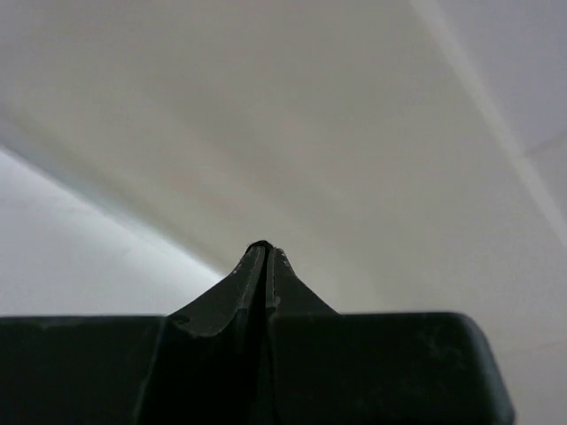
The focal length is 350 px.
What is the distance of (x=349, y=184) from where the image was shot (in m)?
0.523

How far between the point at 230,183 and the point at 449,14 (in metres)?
0.355

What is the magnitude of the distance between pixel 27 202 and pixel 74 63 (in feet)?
0.721

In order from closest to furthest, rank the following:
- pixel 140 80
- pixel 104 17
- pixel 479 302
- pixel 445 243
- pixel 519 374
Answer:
pixel 104 17, pixel 140 80, pixel 445 243, pixel 479 302, pixel 519 374

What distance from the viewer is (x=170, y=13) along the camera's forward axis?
1.274 ft

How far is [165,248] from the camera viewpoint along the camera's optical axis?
653 mm

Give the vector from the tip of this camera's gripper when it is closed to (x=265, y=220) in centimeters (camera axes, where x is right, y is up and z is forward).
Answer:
(-1.5, 1.1, 44.7)

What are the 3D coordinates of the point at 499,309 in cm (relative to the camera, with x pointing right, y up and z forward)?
(45.5, -18.8, 70.0)

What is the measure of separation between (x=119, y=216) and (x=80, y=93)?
220mm

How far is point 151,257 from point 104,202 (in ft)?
0.410

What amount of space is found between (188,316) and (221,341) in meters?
0.034

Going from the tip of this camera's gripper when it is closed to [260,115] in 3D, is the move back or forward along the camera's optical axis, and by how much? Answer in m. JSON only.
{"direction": "forward", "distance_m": 0.312}

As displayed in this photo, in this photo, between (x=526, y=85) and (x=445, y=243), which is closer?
(x=526, y=85)

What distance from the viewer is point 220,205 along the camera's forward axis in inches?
22.93

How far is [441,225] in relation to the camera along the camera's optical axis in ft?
1.838

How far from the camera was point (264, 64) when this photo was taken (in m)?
0.415

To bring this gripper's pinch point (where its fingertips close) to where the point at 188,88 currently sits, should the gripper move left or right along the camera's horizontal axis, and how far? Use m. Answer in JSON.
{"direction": "left", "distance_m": 0.110}

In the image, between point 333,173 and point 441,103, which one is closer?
point 441,103

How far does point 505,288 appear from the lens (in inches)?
25.71

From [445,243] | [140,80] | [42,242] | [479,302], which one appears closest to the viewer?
[140,80]

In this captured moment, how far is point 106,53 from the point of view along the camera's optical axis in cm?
42.7

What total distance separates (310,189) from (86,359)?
20.27 inches

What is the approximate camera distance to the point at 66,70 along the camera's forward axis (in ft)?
1.469

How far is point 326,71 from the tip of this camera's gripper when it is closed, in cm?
33.2

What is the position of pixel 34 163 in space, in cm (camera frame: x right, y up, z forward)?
(-38.6, 8.6, 54.6)

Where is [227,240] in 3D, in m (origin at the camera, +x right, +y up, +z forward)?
(-0.092, -0.042, 0.641)
